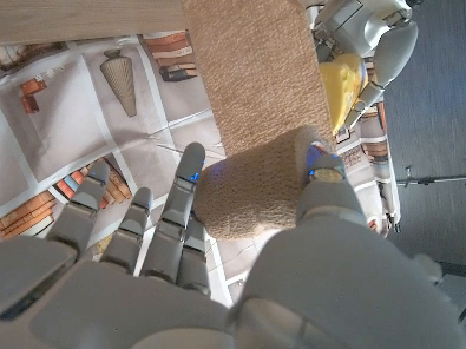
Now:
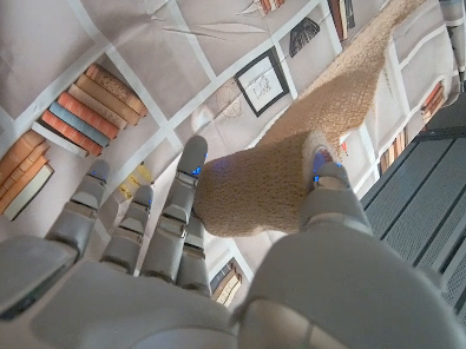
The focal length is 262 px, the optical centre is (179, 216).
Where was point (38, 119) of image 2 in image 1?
[54, 185]
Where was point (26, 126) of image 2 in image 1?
[44, 188]
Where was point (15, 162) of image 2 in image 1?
[29, 209]
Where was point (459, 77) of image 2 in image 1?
[388, 220]
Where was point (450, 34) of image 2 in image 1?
[380, 187]
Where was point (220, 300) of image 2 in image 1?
out of view
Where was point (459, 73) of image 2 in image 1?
[388, 217]
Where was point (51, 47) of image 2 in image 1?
[77, 142]
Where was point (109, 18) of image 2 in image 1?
[120, 131]
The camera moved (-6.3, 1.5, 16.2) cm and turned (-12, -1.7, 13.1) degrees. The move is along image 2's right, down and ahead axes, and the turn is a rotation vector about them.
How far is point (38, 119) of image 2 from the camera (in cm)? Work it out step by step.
Same point in image 1: (54, 185)
Lens distortion: small, but non-square pixels can throw off triangulation
Estimated depth ~ 38.8 cm
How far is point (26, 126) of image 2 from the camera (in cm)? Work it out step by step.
Same point in image 1: (44, 188)
Lens distortion: small, but non-square pixels can throw off triangulation
Estimated depth ~ 37.5 cm
